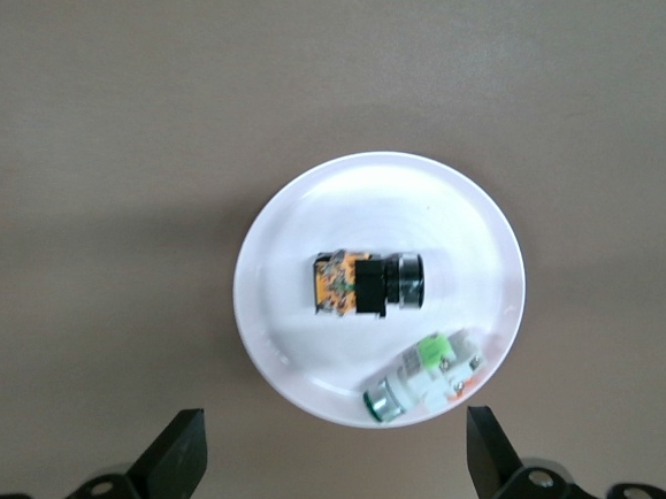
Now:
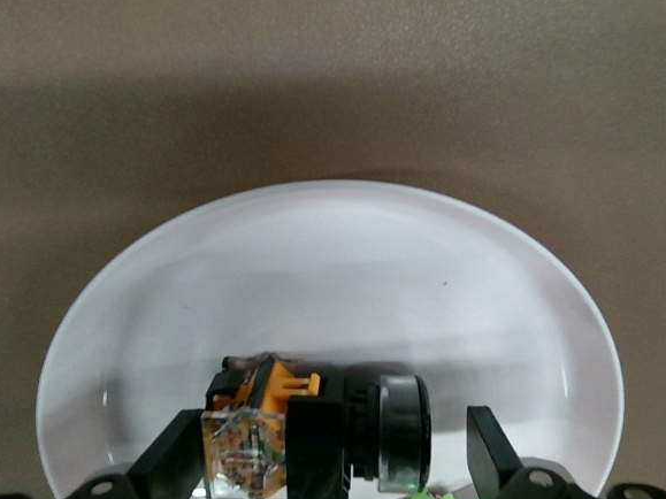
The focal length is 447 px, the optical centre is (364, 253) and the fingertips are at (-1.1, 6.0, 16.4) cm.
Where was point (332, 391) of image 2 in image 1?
[375, 258]
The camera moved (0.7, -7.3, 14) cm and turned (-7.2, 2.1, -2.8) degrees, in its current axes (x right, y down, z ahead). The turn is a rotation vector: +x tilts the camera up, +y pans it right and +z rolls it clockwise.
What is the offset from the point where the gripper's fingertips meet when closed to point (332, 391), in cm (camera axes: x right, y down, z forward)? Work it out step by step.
Match in image 1: (375, 258)
Lens distortion: small
Without the rotation = (375, 258) rotated by (7.2, -2.1, 2.8) degrees = (360, 202)
Disparity in y = 202 − 391 = -189 px
Pixels from centre = 202 − 253 = -51 px
Depth = (focal length × move down − pixels from centre × move ahead) / disparity = (447 × (-7.3) − (-51) × 14) / (-189) = (-3263.1 − (-714)) / (-189) = -2549.1 / (-189) = 13.5 cm
Right of the camera = (x − centre x) × depth / focal length = (332 − 364) × 13.5 / 447 = -1.0 cm
Down from the camera = (y − centre y) × depth / focal length = (391 − 253) × 13.5 / 447 = 4.2 cm
From the fingertips = (right, down, depth) − fingertips = (-1.0, 4.2, 13.5) − (-1.1, 6.0, 16.4) = (0.1, -1.8, -2.9) cm
Would the fingertips close on that exact spot? no
